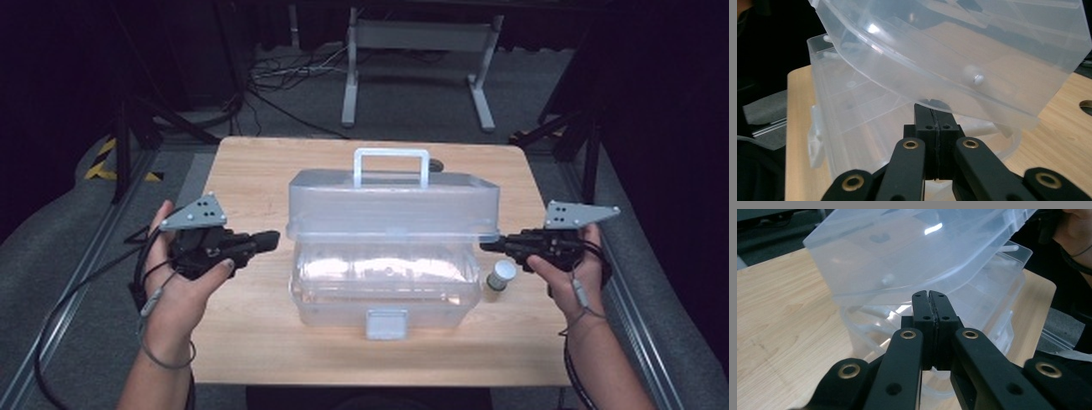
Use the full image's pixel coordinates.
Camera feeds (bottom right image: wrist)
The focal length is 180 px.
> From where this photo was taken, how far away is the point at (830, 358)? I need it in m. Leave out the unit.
0.299
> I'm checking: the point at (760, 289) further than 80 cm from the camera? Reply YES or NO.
NO.
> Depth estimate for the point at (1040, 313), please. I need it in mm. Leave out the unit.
446
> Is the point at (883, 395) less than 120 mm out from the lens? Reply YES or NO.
YES.
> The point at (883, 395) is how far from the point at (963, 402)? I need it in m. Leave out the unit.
0.039
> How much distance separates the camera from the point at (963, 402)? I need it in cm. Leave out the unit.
7.2
